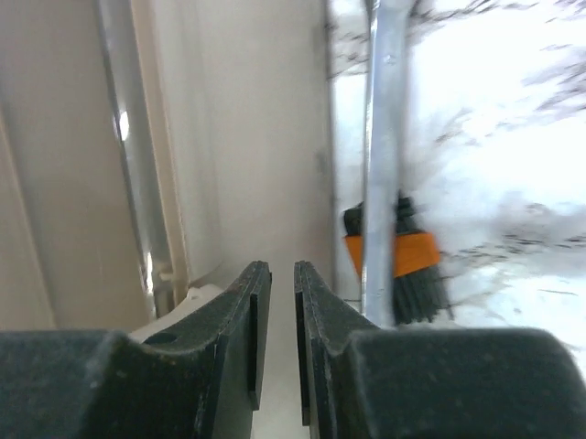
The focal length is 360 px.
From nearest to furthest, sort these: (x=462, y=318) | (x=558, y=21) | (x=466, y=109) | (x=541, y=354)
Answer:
(x=541, y=354) → (x=558, y=21) → (x=466, y=109) → (x=462, y=318)

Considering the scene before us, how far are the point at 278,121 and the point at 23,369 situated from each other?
16.2 centimetres

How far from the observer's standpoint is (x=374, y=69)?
0.165 m

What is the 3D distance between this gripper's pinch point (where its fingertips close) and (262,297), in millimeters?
32

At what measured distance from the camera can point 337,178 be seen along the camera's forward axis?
212 mm

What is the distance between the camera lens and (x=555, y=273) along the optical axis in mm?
141

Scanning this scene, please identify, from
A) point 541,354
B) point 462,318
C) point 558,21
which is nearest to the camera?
point 541,354

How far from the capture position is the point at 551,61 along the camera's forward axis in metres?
0.126

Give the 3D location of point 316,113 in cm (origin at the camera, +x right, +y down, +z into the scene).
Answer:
(1.2, -5.9, 19.8)

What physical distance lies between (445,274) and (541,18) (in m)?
0.111

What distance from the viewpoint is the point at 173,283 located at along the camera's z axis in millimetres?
141

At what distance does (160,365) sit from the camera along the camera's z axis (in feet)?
0.137

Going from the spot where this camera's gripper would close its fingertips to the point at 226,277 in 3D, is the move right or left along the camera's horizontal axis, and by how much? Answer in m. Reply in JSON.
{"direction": "left", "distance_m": 0.025}

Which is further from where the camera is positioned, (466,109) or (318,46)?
(318,46)

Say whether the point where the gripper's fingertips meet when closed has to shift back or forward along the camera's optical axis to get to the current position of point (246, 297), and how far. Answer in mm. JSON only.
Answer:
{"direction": "back", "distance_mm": 48}

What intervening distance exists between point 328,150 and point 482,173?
8.6cm

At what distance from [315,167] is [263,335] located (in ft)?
0.357

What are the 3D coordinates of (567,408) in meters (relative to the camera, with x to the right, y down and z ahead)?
(0.023, 0.016, 0.030)

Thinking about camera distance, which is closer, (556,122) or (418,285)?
(556,122)

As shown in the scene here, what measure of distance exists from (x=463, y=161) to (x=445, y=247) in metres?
0.042

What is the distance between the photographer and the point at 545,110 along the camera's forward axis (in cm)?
13.1

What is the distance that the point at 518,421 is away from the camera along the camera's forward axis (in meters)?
0.029

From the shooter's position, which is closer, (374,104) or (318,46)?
(374,104)

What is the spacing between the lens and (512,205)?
0.147 metres

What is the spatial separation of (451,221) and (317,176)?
7.6 cm

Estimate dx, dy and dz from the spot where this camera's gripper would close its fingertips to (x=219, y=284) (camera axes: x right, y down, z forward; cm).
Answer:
(-2.8, 0.9, 1.1)

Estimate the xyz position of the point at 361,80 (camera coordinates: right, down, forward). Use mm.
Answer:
(34, -73, 185)
